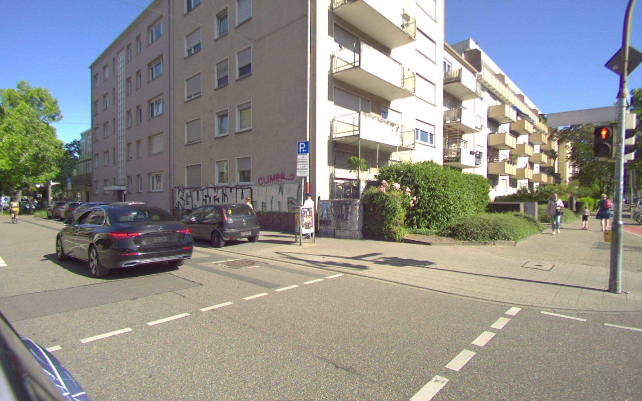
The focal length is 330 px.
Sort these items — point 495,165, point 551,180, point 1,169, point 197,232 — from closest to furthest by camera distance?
point 197,232
point 495,165
point 1,169
point 551,180

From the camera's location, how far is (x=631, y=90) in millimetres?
5579

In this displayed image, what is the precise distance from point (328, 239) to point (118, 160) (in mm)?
26900

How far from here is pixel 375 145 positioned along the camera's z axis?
1553 cm

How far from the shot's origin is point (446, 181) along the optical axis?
12.5m

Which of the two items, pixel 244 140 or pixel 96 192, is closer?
pixel 244 140

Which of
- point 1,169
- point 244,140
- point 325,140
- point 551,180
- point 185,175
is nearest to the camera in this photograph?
point 325,140

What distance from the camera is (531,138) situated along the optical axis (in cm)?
4606

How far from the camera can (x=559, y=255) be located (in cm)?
886

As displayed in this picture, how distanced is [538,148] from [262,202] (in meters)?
52.9

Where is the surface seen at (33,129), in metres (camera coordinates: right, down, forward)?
(-28.61, -6.90, 33.76)

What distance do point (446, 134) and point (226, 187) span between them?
55.8 ft

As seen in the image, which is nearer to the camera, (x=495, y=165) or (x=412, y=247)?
(x=412, y=247)

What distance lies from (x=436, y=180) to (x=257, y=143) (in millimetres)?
8651

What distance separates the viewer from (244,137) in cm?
1729

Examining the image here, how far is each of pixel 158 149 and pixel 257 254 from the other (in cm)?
1888

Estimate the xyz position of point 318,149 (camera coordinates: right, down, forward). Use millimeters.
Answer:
(97, -2013, 13962)

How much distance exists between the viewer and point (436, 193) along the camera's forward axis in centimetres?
1218

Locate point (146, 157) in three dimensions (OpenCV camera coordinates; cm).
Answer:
(-1314, -313, 2592)

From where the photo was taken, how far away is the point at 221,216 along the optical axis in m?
10.8

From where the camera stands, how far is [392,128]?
15.3m

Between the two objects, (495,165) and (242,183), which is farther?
(495,165)

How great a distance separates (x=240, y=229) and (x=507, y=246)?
858 cm
